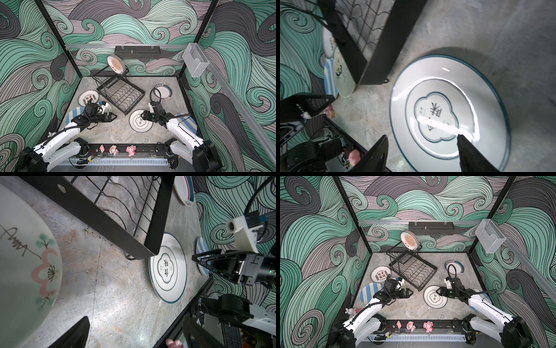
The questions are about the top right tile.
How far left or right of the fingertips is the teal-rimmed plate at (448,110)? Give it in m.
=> That's 0.047 m right.
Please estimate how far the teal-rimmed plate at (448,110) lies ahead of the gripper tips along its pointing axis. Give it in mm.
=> That'd be 66 mm.
